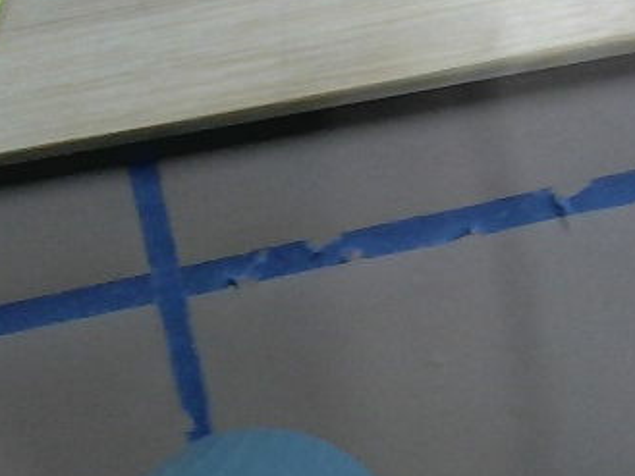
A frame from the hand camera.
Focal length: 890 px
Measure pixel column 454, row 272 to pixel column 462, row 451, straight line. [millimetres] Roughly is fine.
About 56 millimetres.
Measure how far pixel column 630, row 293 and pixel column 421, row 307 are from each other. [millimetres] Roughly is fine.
About 64 millimetres.
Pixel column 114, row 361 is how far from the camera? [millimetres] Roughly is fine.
About 293 millimetres.
